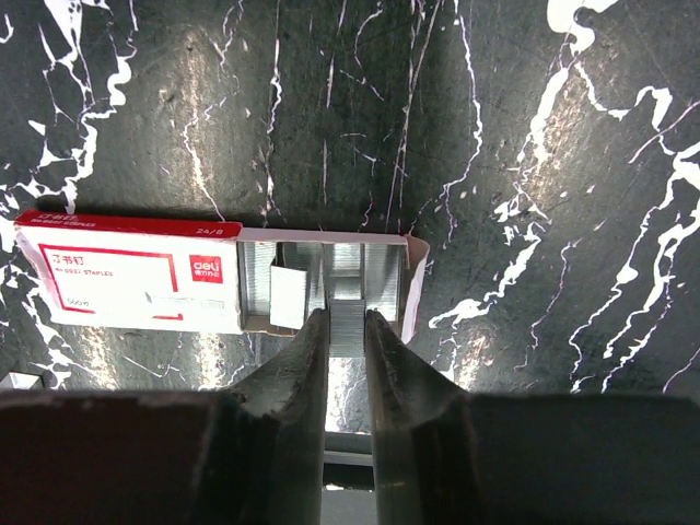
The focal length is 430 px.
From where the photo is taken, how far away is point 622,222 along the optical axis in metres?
0.140

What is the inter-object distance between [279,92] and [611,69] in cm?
9.1

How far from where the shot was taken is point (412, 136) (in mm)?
125

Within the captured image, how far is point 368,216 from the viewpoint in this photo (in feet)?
0.456

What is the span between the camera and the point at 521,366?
6.91 inches

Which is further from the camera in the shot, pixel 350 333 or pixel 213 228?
pixel 350 333

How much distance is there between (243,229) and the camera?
0.451ft

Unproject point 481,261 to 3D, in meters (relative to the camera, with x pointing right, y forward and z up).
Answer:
(0.044, 0.148, 0.002)

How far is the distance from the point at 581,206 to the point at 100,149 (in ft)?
0.493

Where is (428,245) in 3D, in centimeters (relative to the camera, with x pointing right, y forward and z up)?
(2.5, 14.4, 0.7)

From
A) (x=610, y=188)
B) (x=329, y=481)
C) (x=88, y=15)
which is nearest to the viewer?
(x=88, y=15)

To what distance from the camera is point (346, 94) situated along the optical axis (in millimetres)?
119

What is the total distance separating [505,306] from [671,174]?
6.6cm

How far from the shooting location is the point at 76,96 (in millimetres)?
119

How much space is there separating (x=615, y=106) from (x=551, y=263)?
53 millimetres

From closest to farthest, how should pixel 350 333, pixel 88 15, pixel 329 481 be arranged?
pixel 88 15
pixel 350 333
pixel 329 481

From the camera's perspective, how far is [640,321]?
0.162 meters

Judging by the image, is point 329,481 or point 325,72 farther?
point 329,481

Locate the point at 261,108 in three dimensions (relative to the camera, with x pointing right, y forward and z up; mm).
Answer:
(-26, 121, 45)

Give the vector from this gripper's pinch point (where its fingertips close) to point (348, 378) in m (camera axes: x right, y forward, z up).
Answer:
(-0.001, 0.030, -0.027)

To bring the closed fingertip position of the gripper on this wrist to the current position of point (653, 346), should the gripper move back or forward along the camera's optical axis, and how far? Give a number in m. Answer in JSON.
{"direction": "forward", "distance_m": 0.020}

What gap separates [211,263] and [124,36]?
66 mm

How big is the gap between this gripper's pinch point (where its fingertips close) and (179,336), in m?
0.069

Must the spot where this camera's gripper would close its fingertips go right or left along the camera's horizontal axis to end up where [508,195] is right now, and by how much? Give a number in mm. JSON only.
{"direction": "right", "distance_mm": 50}

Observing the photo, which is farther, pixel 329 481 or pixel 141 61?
pixel 329 481

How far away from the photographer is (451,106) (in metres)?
0.120

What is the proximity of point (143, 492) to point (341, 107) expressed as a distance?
11.0 centimetres
